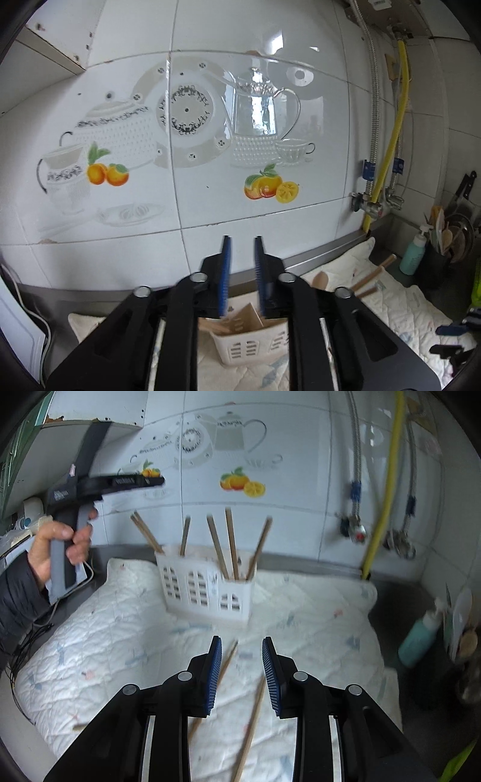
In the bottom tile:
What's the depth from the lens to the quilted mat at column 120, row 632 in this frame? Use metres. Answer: 0.333
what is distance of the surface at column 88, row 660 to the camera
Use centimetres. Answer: 25.6
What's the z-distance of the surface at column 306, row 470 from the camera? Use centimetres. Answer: 29.4
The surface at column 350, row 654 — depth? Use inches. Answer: 11.7
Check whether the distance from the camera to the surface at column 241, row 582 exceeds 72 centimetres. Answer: no
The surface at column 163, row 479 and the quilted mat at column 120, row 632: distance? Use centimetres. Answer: 31.2
